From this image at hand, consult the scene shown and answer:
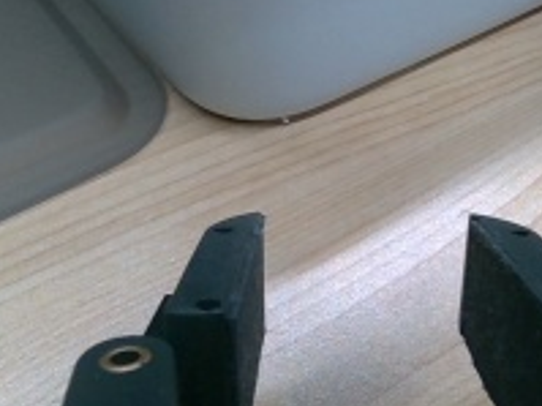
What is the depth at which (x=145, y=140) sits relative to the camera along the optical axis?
0.535 feet

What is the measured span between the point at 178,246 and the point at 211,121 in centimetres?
4.3

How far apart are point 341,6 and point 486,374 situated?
95mm

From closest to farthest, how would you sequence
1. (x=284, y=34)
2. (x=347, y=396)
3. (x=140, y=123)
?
1. (x=347, y=396)
2. (x=284, y=34)
3. (x=140, y=123)

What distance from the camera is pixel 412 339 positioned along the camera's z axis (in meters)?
0.13

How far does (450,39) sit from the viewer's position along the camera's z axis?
0.598 ft

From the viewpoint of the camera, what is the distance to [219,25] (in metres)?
0.14

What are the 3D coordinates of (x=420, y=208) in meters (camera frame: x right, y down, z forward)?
(0.038, 0.001, 0.149)

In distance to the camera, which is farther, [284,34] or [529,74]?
[529,74]

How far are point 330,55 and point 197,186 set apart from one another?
0.05m

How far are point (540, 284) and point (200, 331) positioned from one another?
0.04 metres

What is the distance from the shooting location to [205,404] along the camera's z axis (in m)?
0.07

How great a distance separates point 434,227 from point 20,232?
0.10m

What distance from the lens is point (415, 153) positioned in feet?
0.53

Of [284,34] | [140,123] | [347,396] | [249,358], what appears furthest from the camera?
[140,123]

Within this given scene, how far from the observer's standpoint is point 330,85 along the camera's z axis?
6.44 inches

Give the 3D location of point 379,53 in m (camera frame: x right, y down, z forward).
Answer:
(0.031, -0.042, 0.166)

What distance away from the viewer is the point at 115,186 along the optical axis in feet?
0.50

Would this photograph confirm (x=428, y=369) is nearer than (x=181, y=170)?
Yes

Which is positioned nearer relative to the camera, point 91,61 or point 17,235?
point 17,235

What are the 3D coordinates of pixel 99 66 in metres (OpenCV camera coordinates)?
(-0.050, -0.040, 0.180)

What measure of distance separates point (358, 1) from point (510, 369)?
0.327 ft

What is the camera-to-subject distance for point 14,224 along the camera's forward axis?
5.73 inches
